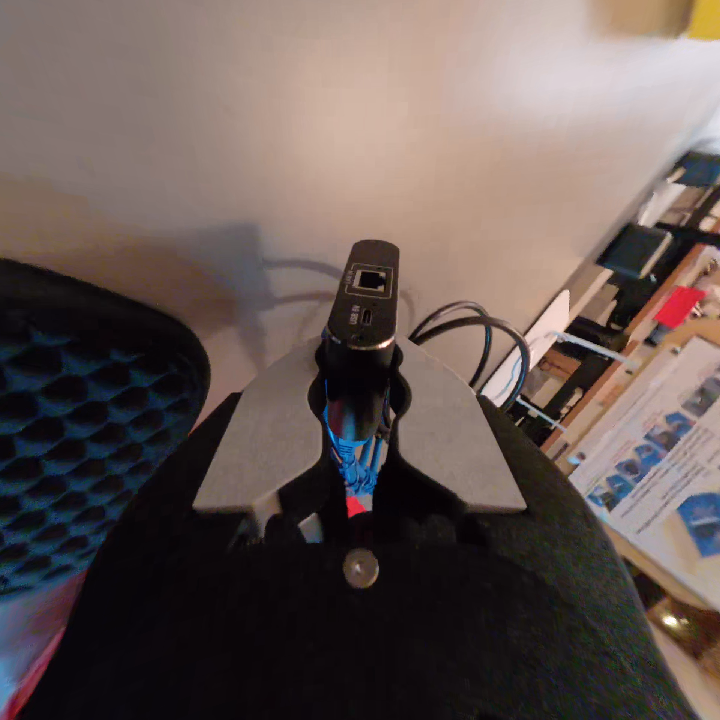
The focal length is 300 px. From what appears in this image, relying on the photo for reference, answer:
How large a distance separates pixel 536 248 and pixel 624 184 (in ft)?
0.62

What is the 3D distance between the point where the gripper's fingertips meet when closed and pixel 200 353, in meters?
0.09

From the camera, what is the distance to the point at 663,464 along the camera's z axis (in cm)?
41.1

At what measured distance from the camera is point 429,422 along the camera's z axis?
0.08 m

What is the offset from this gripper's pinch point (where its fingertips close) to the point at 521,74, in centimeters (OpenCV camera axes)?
(10.9, -18.4, 5.9)

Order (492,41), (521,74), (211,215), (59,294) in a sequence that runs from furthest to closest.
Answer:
1. (521,74)
2. (492,41)
3. (211,215)
4. (59,294)

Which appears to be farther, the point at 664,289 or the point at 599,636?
the point at 664,289

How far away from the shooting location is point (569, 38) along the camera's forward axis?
0.695 ft

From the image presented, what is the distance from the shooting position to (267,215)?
0.508 ft

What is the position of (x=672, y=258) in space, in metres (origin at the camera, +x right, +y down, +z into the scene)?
(1.499, -0.488, 1.448)

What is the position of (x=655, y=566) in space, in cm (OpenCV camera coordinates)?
(39.3, 27.4, 40.2)

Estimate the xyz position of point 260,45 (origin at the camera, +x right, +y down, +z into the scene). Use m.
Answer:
(-0.039, -0.123, 0.119)

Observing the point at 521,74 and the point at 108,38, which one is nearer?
the point at 108,38

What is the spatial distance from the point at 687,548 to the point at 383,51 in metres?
0.62

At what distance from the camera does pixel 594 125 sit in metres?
0.29

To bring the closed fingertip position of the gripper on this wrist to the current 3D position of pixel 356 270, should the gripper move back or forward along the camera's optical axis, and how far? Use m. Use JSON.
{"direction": "back", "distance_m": 0.028}

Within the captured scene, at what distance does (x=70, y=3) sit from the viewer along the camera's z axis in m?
0.09

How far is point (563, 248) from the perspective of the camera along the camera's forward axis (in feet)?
1.32

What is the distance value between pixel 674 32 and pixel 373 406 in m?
0.47

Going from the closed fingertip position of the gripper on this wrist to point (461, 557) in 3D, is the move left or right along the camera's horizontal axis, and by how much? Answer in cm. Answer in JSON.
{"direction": "right", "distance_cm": 1.7}

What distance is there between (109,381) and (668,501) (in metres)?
0.62

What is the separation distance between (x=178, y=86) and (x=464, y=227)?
211mm

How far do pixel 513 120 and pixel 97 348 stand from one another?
297 millimetres

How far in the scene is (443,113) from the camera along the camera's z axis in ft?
0.60

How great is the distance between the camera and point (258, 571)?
0.161ft

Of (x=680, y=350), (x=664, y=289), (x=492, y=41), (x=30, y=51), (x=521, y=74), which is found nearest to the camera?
(x=30, y=51)

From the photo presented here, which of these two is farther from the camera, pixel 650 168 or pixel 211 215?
pixel 650 168
